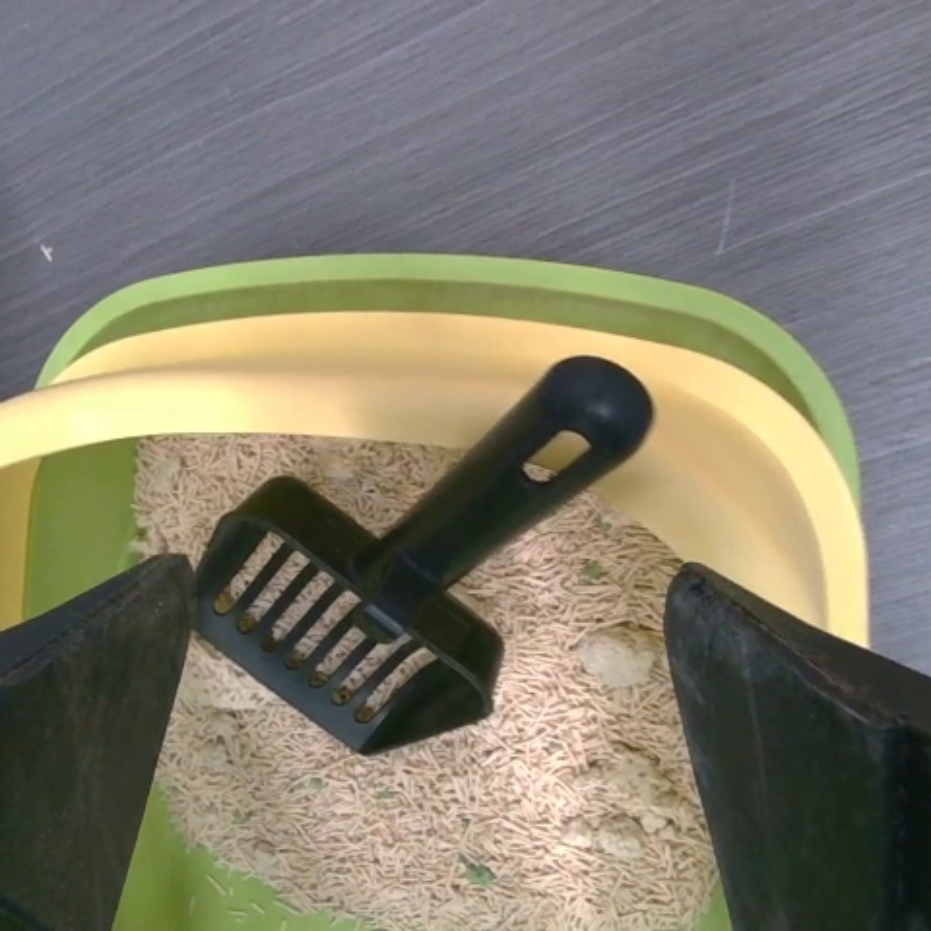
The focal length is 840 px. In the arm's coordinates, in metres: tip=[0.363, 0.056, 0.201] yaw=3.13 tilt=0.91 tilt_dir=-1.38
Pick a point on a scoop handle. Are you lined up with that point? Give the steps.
Scoop handle: pixel (487, 503)
Spot straight below the gripper: (476, 557)
Error right in the picture ≈ 0.006 m
Error up in the picture ≈ 0.012 m
Picture right, in the arm's axes = (cos(yaw), sin(yaw)) = (cos(3.13), sin(3.13)) = (-1.000, 0.012)
Picture up, in the arm's axes = (-sin(yaw), cos(yaw)) = (-0.012, -1.000)
Move = error right * picture right + error up * picture up = 0.006 * (-1.000, 0.012) + 0.012 * (-0.012, -1.000) = (-0.006, -0.012) m
New position = tip + move = (0.363, 0.056) + (-0.006, -0.012) = (0.357, 0.044) m
Length of the move = sqrt((-0.006)^2 + (-0.012)^2) = 0.013 m
Lined up (within 0.02 m)? 0.013 < 0.02, so yes
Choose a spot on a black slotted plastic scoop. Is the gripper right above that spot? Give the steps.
Black slotted plastic scoop: pixel (332, 611)
Spot straight below the gripper: (476, 557)
Error right in the picture ≈ -0.055 m
Error up in the picture ≈ -0.023 m
Picture right, in the arm's axes = (cos(yaw), sin(yaw)) = (cos(3.13), sin(3.13)) = (-1.000, 0.012)
Picture up, in the arm's axes = (-sin(yaw), cos(yaw)) = (-0.012, -1.000)
Move = error right * picture right + error up * picture up = -0.055 * (-1.000, 0.012) + (-0.023) * (-0.012, -1.000) = (0.055, 0.022) m
New position = tip + move = (0.363, 0.056) + (0.055, 0.022) = (0.418, 0.078) m
Length of the move = sqrt(0.055^2 + 0.022^2) = 0.059 m
Lined up (within 0.02 m)? 0.059 >= 0.02, so no
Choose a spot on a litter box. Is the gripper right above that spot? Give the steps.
Litter box: pixel (12, 505)
Spot straight below the gripper: (476, 557)
Error right in the picture ≈ -0.154 m
Error up in the picture ≈ 0.010 m
Picture right, in the arm's axes = (cos(yaw), sin(yaw)) = (cos(3.13), sin(3.13)) = (-1.000, 0.012)
Picture up, in the arm's axes = (-sin(yaw), cos(yaw)) = (-0.012, -1.000)
Move = error right * picture right + error up * picture up = -0.154 * (-1.000, 0.012) + 0.010 * (-0.012, -1.000) = (0.154, -0.012) m
New position = tip + move = (0.363, 0.056) + (0.154, -0.012) = (0.517, 0.044) m
Length of the move = sqrt(0.154^2 + (-0.012)^2) = 0.154 m
Lined up (within 0.02 m)? 0.154 >= 0.02, so no
